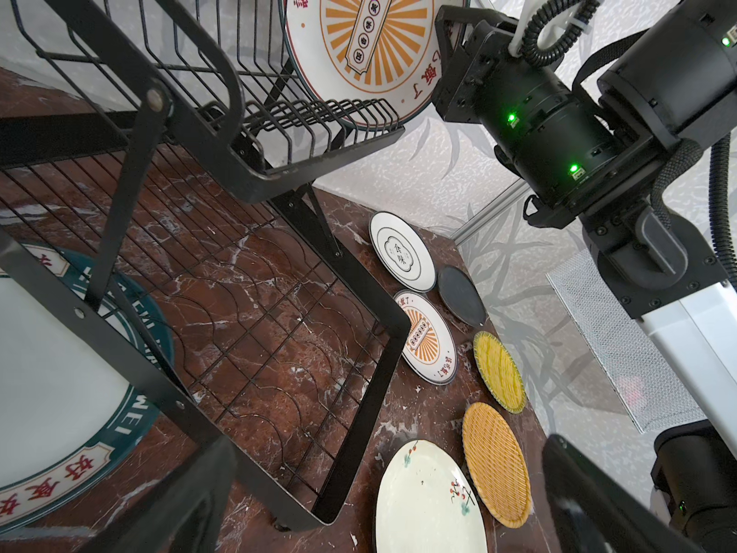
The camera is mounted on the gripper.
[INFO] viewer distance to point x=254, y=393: 35.1 cm
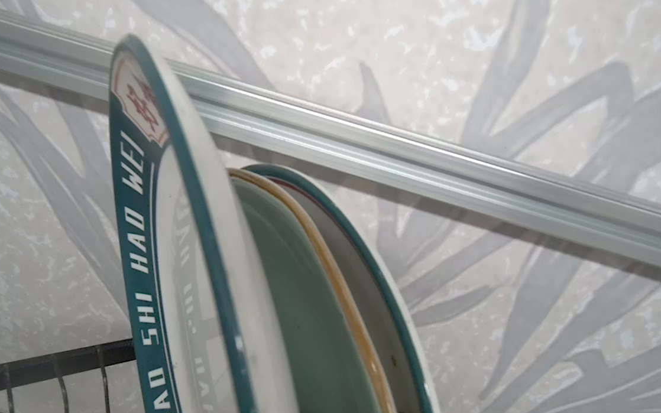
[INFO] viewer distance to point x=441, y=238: 31.4 cm
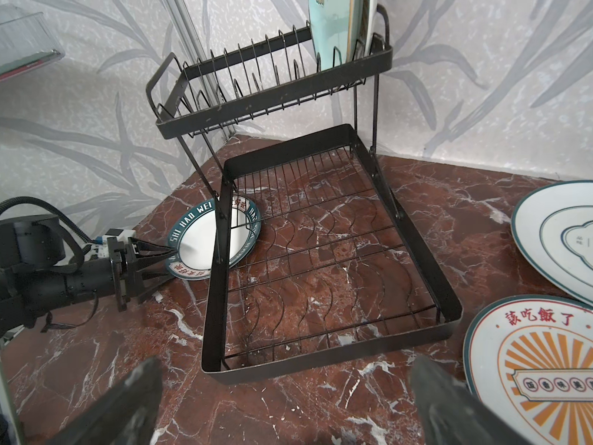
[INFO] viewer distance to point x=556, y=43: 35.3 cm
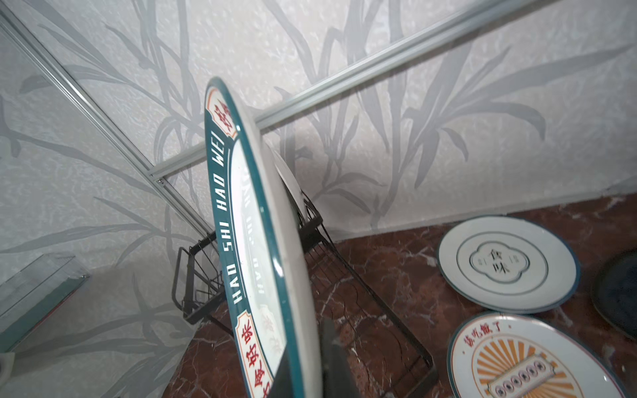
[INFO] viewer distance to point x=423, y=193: 56.5 cm
